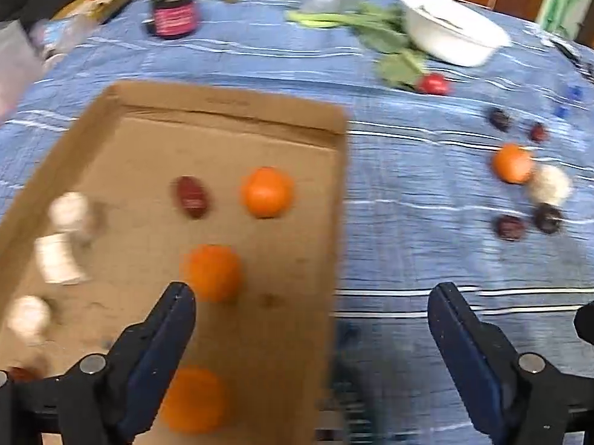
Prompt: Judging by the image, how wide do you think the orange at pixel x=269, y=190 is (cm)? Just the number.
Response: 3.2

